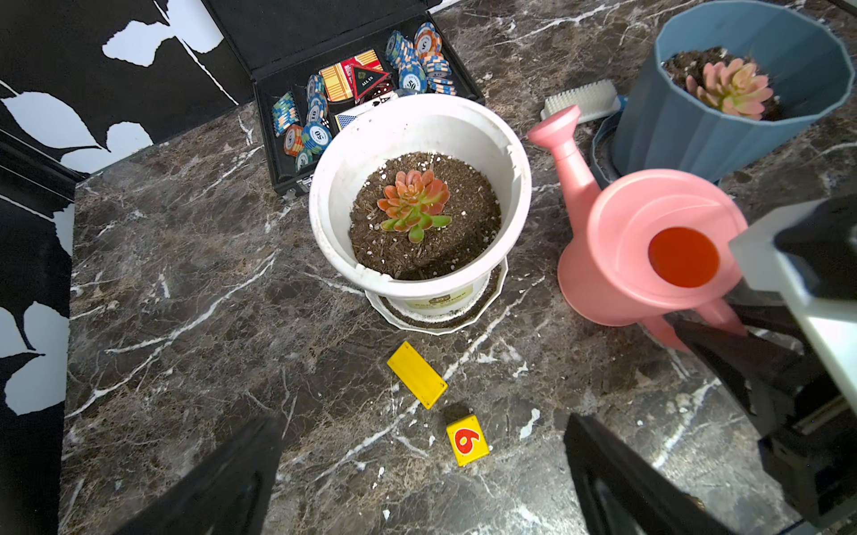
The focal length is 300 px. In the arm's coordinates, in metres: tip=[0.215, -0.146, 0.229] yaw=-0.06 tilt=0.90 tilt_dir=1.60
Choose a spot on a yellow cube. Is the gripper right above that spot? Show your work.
Yellow cube: pixel (465, 439)
Going straight down, the gripper lands at: (447, 412)
Offset right in the picture ≈ 0.016 m
Offset up in the picture ≈ -0.020 m
Picture right, in the arm's axes = (cos(yaw), sin(yaw)) = (cos(-0.06), sin(-0.06)) = (0.998, -0.060)
Picture up, in the arm's axes = (-sin(yaw), cos(yaw)) = (0.060, 0.998)
Move = offset right · picture right + offset up · picture up = 0.016 · (0.998, -0.060) + (-0.020) · (0.060, 0.998) = (0.015, -0.021) m
Goal = tip + move = (0.215, -0.146) + (0.015, -0.021) = (0.230, -0.167) m
Distance to move = √(0.015² + (-0.021)²) = 0.026 m
Lined up (within 0.02 m)? 0.026 ≥ 0.02, so no
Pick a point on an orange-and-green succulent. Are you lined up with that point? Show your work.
Orange-and-green succulent: pixel (413, 204)
Going straight down, the gripper lands at: (447, 412)
Offset right in the picture ≈ -0.017 m
Offset up in the picture ≈ 0.143 m
Picture right, in the arm's axes = (cos(yaw), sin(yaw)) = (cos(-0.06), sin(-0.06)) = (0.998, -0.060)
Picture up, in the arm's axes = (-sin(yaw), cos(yaw)) = (0.060, 0.998)
Move = offset right · picture right + offset up · picture up = -0.017 · (0.998, -0.060) + 0.143 · (0.060, 0.998) = (-0.008, 0.144) m
Goal = tip + move = (0.215, -0.146) + (-0.008, 0.144) = (0.207, -0.002) m
Distance to move = √((-0.008)² + 0.144²) = 0.144 m
Lined up (within 0.02 m)? 0.144 ≥ 0.02, so no
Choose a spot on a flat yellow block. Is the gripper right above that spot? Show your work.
Flat yellow block: pixel (416, 375)
Going straight down, the gripper lands at: (447, 412)
Offset right in the picture ≈ -0.029 m
Offset up in the picture ≈ 0.030 m
Picture right, in the arm's axes = (cos(yaw), sin(yaw)) = (cos(-0.06), sin(-0.06)) = (0.998, -0.060)
Picture up, in the arm's axes = (-sin(yaw), cos(yaw)) = (0.060, 0.998)
Move = offset right · picture right + offset up · picture up = -0.029 · (0.998, -0.060) + 0.030 · (0.060, 0.998) = (-0.027, 0.032) m
Goal = tip + move = (0.215, -0.146) + (-0.027, 0.032) = (0.188, -0.114) m
Distance to move = √((-0.027)² + 0.032²) = 0.042 m
Lined up (within 0.02 m)? 0.042 ≥ 0.02, so no
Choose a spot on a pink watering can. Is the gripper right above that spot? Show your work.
Pink watering can: pixel (622, 231)
Going straight down, the gripper lands at: (447, 412)
Offset right in the picture ≈ 0.134 m
Offset up in the picture ≈ 0.110 m
Picture right, in the arm's axes = (cos(yaw), sin(yaw)) = (cos(-0.06), sin(-0.06)) = (0.998, -0.060)
Picture up, in the arm's axes = (-sin(yaw), cos(yaw)) = (0.060, 0.998)
Move = offset right · picture right + offset up · picture up = 0.134 · (0.998, -0.060) + 0.110 · (0.060, 0.998) = (0.140, 0.102) m
Goal = tip + move = (0.215, -0.146) + (0.140, 0.102) = (0.355, -0.044) m
Distance to move = √(0.140² + 0.102²) = 0.173 m
Lined up (within 0.02 m)? 0.173 ≥ 0.02, so no
